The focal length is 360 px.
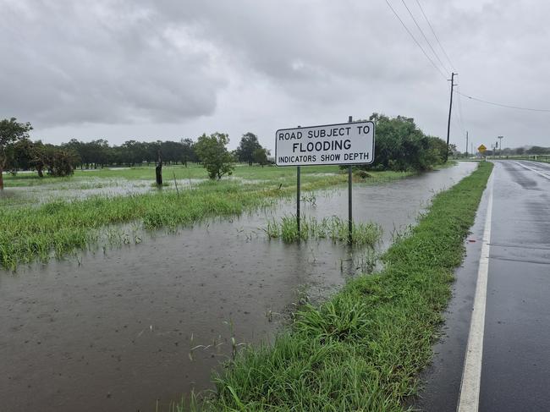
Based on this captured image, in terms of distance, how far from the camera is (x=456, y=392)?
270 cm

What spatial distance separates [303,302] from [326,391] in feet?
6.55

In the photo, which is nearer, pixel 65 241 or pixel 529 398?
pixel 529 398

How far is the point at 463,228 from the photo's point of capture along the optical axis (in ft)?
28.4

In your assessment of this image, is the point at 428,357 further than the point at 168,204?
No

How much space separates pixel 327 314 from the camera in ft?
12.8

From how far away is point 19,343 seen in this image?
3721 mm

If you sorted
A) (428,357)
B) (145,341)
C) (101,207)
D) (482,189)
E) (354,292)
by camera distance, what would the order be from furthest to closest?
(482,189) > (101,207) > (354,292) > (145,341) > (428,357)

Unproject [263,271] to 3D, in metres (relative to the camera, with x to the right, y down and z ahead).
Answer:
(-0.19, 1.10, 6.01)

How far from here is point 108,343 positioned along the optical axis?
3658 mm

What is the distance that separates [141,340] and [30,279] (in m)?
3.24

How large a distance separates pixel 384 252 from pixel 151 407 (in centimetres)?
515

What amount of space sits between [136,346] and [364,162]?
212 inches

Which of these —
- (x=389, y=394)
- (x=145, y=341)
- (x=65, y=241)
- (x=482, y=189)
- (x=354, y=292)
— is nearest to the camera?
(x=389, y=394)

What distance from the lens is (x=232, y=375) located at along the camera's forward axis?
9.68ft

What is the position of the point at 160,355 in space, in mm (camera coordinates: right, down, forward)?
(-1098, 1435, 3424)

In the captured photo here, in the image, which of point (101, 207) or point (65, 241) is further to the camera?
point (101, 207)

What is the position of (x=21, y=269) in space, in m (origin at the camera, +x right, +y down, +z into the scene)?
(-4.44, 1.11, 6.27)

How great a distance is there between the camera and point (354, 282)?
498cm

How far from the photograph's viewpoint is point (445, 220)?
30.1 feet

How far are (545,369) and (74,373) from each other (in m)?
4.03

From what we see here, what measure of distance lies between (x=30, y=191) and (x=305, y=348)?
24437 millimetres

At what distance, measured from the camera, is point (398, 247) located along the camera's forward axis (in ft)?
22.2
